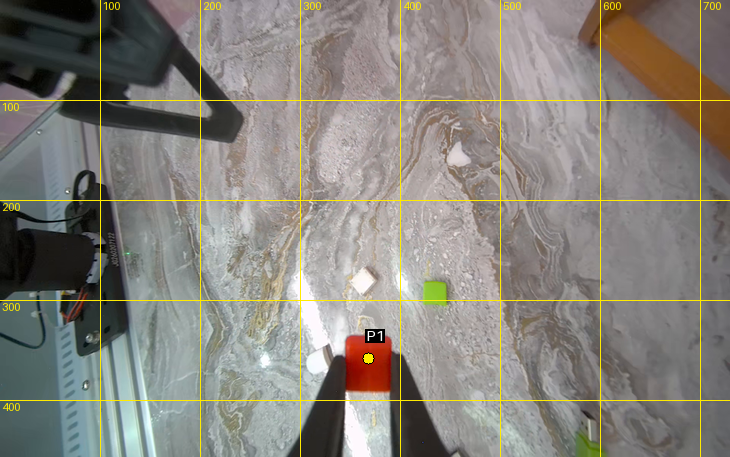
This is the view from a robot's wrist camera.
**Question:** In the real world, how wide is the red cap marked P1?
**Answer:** about 1.6 centimeters

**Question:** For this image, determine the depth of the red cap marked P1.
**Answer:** about 9.0 centimeters

